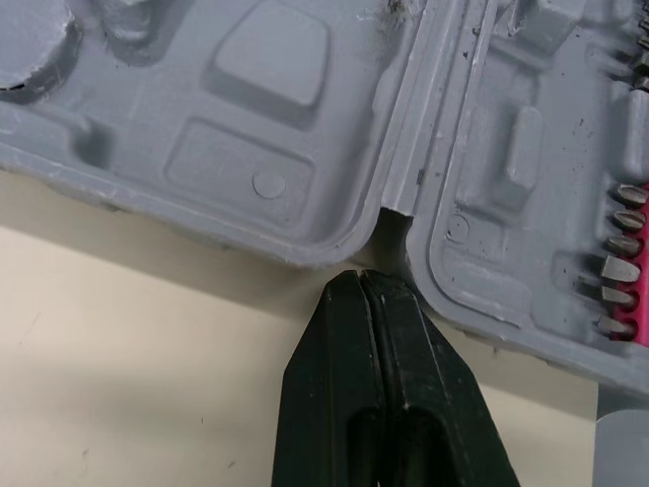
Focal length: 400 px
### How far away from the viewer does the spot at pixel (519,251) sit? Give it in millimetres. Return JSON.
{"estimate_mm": 107}

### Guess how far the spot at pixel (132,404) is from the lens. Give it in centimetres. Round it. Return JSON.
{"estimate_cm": 8}

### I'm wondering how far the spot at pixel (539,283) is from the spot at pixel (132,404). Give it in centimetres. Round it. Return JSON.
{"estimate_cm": 10}

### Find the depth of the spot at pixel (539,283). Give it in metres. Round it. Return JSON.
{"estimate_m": 0.11}

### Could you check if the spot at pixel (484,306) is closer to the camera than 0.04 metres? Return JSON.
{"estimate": false}

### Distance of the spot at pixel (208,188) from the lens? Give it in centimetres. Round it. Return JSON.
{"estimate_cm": 9}

